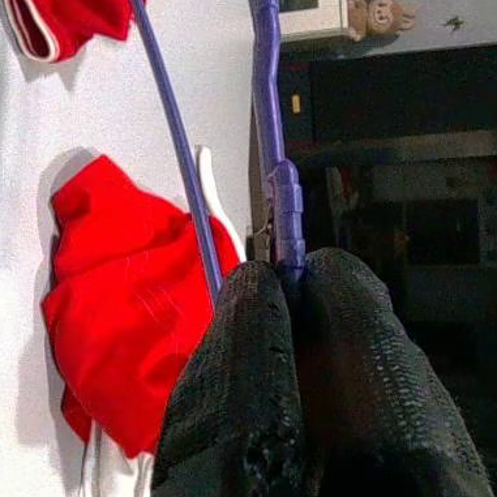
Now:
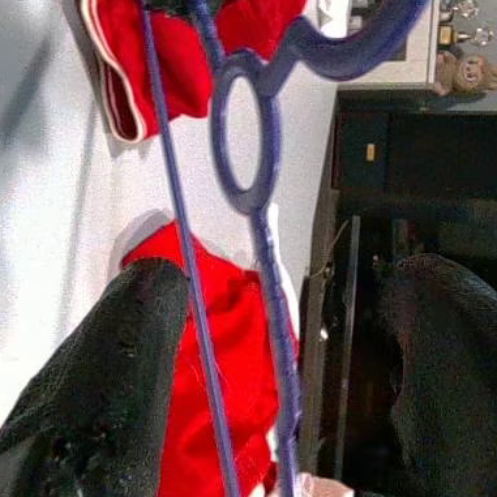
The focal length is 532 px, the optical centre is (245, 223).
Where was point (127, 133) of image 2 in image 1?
[38, 51]
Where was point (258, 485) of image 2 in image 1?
hidden
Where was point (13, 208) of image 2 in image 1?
out of view
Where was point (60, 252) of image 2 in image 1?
out of view
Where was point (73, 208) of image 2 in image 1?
out of view
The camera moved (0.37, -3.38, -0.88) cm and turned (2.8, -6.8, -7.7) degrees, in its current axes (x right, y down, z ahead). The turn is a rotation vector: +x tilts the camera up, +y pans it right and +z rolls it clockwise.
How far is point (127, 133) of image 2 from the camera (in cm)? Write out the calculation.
Match in image 1: (38, 51)
Lens distortion: small
Without the rotation = (38, 51) rotated by (-2.8, 6.8, 7.7) degrees = (132, 64)
Disparity in y = 64 - 133 = -69 px
Pixels from centre = 64 - 223 = -159 px
Depth = (focal length * move down - pixels from centre * move ahead) / disparity = (532 * (-3.38) - (-159) * (-0.88)) / (-69) = (-1798.16 - 139.92) / (-69) = -1938.08 / (-69) = 28.1 cm
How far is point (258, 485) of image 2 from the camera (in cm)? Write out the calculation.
Match in image 1: hidden, so can't triangulate
Depth by eye: about 33.4 cm
